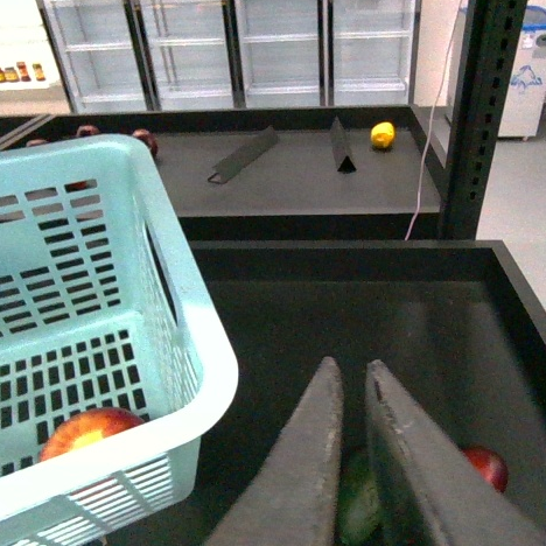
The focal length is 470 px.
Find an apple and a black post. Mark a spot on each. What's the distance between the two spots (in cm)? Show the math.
Apple: pixel (91, 426), depth ≈ 33.4 cm
Black post: pixel (495, 15), depth ≈ 60.1 cm
Gap in the image plane ≈ 59.9 cm
Depth gap = 60.1 - 33.4 = 26.7 cm
Total distance = √(gap in the image plane² + depth gap²) = √(59.9² + 26.7²) = 65.6 cm
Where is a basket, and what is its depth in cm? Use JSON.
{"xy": [75, 303], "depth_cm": 45.8}
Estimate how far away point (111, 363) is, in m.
0.456
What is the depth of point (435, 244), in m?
0.786
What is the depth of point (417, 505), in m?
0.069
